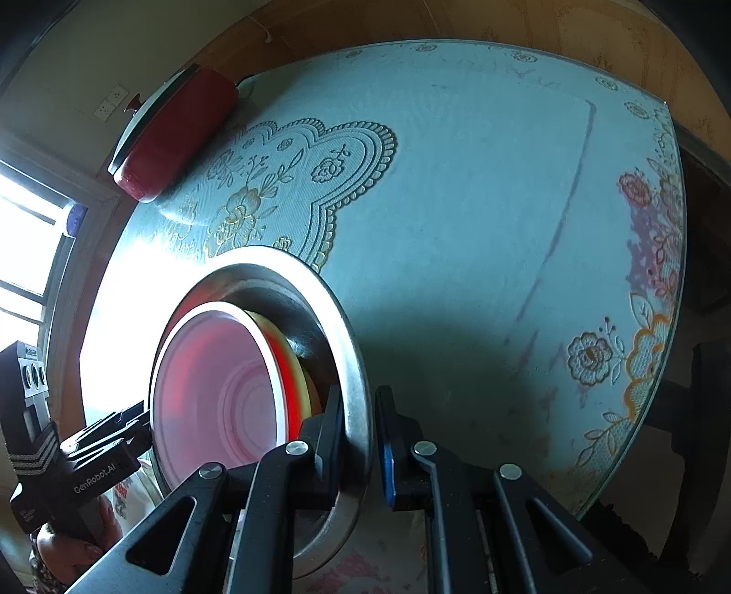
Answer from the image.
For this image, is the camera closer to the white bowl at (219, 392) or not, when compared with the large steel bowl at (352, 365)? No.
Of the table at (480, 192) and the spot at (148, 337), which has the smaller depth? The table at (480, 192).
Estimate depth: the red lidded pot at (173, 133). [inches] 12.9 inches.
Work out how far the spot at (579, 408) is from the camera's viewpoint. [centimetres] 9.9 centimetres.
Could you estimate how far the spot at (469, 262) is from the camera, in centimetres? 14.2 centimetres.
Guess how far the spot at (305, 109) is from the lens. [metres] 0.267 metres.
